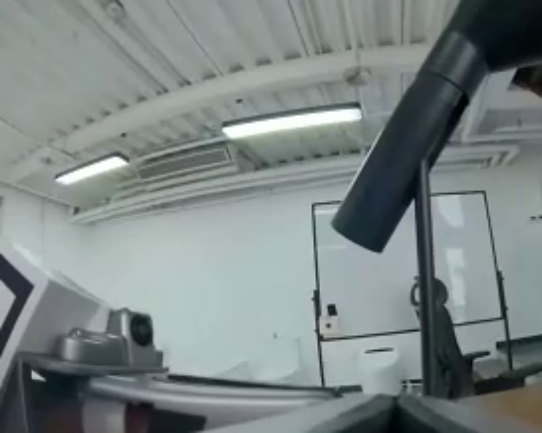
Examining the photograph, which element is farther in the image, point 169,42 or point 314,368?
point 314,368

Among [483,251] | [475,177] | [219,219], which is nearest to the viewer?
[483,251]

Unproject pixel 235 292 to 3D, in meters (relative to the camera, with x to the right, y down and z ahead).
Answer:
(-0.445, 0.888, 3.663)

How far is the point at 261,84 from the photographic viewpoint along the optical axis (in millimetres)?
2336

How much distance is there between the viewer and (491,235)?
1.586 m

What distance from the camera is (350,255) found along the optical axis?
73.17 inches

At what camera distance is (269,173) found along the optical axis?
11.452 ft

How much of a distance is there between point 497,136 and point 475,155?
1.261ft

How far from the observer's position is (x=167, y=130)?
10.890ft

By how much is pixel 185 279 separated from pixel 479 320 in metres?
3.415

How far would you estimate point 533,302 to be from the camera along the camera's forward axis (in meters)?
2.329

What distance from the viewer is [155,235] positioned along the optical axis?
169.72 inches

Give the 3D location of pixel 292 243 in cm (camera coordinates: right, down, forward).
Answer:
(24.3, 30.8, 354.9)

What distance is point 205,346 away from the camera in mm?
3638

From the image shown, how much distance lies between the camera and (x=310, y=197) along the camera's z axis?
3.615 metres

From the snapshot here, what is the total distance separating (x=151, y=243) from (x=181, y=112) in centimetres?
216.4

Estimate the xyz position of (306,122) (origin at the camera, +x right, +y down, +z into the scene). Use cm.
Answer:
(26.1, -77.1, 246.5)

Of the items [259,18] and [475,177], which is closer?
[259,18]

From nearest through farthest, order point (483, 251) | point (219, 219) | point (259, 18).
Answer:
point (483, 251) → point (259, 18) → point (219, 219)

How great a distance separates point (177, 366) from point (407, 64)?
13.346 ft

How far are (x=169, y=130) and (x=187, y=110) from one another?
714mm

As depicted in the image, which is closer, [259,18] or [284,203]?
[259,18]

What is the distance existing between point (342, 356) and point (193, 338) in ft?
6.083
